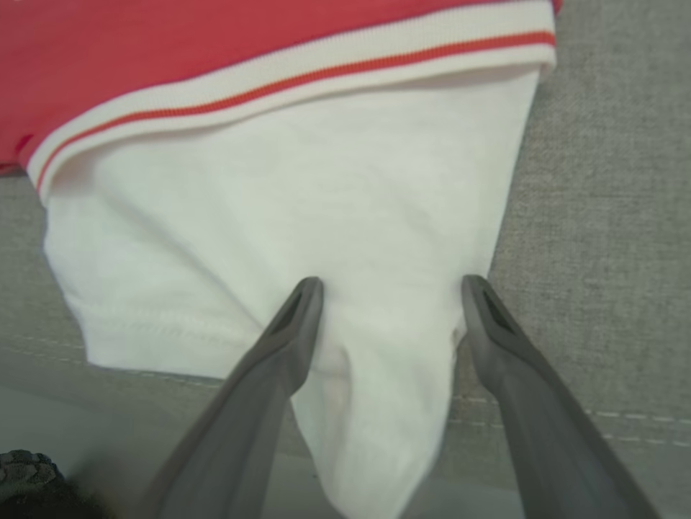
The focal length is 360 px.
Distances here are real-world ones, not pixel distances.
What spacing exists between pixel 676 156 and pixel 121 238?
0.16m

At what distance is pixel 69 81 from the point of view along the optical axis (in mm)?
128

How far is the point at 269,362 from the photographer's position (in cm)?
7.6

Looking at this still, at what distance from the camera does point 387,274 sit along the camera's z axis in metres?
0.10

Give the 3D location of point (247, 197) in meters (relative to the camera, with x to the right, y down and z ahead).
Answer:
(-0.030, -0.019, 0.114)

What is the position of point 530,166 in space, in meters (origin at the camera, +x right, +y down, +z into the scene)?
(0.049, -0.025, 0.091)

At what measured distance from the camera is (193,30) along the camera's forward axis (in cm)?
11.4

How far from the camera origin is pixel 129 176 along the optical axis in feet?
0.39

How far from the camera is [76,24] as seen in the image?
131mm

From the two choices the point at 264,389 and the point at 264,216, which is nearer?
the point at 264,389

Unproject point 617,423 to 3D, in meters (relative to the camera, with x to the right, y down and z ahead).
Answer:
(0.073, 0.044, 0.088)

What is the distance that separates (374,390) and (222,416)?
5.0 cm

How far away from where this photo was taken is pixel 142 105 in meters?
0.11

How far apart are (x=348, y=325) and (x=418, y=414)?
0.03m

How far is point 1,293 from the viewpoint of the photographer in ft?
0.46

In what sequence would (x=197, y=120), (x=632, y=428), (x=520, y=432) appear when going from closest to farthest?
(x=520, y=432) < (x=632, y=428) < (x=197, y=120)

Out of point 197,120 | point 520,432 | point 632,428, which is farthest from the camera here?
point 197,120

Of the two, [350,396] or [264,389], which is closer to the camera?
[264,389]

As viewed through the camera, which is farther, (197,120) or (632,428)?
(197,120)

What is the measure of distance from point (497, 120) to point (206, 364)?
0.376 ft

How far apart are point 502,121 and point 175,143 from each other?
0.326 ft

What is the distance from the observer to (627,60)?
0.09 metres
